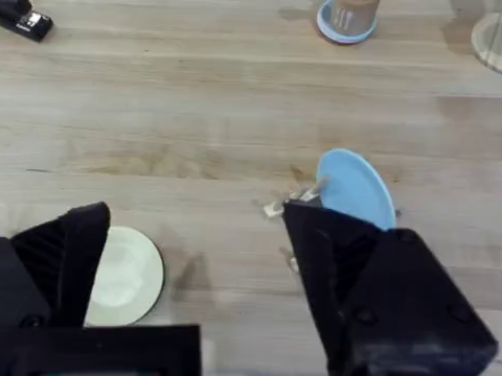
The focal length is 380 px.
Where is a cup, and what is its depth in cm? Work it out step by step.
Location: (352, 15)
Endpoints: (331, 18), (374, 18)
Size in pixels = 374 - 331 = 43 px
Physical size ≈ 5.6 cm
Distance = focal length × physical size / size in pixels = 380 × 5.6 / 43 = 49.5 cm
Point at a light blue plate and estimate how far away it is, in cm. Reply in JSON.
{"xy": [355, 194], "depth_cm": 39.8}
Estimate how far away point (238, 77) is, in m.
0.54
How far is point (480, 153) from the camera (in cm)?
48.7
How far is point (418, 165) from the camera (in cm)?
48.4
